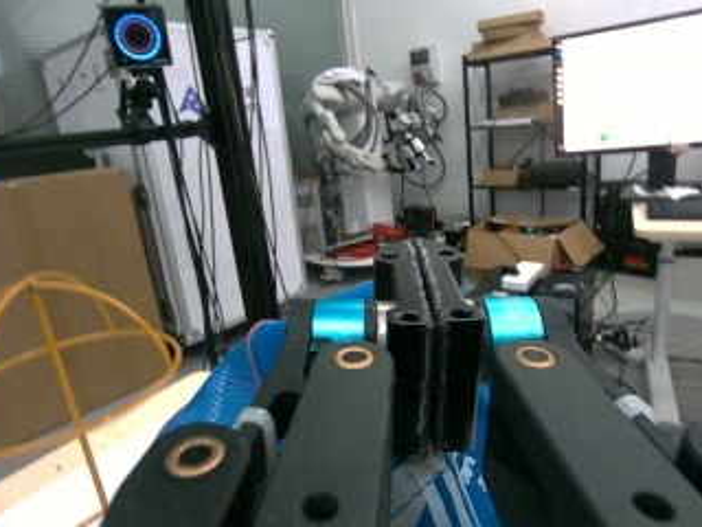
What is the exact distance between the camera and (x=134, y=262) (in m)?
1.940

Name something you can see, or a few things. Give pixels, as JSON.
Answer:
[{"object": "gold wire hat stand", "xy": [34, 354]}]

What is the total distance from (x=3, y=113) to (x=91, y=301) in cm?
113.6

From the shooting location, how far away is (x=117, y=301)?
6.252 ft

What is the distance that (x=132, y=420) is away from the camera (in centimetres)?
61.1

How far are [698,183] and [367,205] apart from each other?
6.429 ft

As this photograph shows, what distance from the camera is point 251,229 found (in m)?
1.439

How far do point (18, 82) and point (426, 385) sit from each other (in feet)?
9.325

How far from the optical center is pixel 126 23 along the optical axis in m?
1.062

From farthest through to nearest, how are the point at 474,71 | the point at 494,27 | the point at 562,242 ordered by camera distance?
1. the point at 474,71
2. the point at 494,27
3. the point at 562,242

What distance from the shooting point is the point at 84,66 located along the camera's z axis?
6.871 ft

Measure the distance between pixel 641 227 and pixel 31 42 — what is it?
269.7cm

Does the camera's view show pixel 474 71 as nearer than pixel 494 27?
No

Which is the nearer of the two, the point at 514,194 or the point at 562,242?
the point at 562,242

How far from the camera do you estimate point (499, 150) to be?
331.3cm

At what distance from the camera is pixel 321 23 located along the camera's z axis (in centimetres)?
347.6

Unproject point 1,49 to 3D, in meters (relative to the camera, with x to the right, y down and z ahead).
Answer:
(-1.609, -0.985, 2.223)

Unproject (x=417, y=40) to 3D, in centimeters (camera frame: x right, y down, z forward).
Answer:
(48.3, -160.2, 340.2)
